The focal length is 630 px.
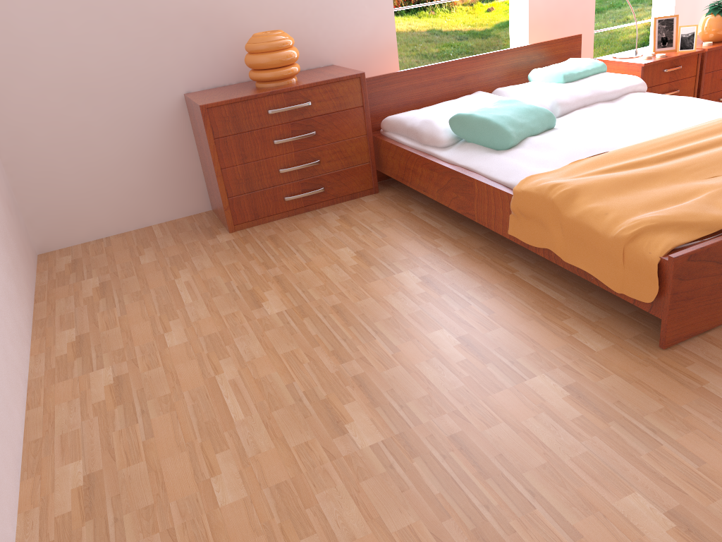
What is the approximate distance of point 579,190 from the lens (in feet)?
6.77

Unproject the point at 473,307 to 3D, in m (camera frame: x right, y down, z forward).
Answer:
(0.39, 0.12, 2.14)

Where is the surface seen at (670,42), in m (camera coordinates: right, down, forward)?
(1.75, -1.29, 3.53)

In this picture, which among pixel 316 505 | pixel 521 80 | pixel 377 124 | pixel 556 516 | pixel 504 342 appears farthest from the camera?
pixel 521 80

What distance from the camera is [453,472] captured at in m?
1.48

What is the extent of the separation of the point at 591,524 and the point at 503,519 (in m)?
0.18

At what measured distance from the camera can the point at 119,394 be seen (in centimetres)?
194

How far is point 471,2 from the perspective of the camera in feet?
18.8

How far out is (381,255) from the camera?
2605mm

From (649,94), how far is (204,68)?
224 centimetres

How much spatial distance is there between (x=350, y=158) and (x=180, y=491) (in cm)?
202

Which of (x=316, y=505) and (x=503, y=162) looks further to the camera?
(x=503, y=162)

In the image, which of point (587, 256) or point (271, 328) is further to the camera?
point (271, 328)

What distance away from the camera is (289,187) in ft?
10.1

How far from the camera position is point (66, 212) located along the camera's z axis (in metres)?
3.09

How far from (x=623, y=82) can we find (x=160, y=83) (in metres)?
2.34

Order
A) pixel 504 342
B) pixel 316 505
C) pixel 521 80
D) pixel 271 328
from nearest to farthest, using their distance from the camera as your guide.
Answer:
pixel 316 505 → pixel 504 342 → pixel 271 328 → pixel 521 80

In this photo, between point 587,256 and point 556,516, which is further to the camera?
point 587,256

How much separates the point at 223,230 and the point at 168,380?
4.08ft

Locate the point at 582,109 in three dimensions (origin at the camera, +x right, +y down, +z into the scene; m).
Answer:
(1.09, -0.80, 3.09)

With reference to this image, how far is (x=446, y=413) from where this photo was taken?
1673 mm

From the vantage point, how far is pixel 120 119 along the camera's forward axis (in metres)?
3.04

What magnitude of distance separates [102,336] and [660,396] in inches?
72.6
